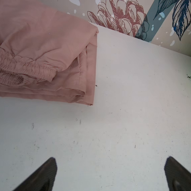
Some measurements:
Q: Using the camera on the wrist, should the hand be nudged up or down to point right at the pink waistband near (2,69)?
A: Move the hand up.
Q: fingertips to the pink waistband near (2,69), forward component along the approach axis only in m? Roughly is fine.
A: The pink waistband near (2,69) is 0.18 m ahead.
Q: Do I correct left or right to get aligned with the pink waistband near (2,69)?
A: Should be left.
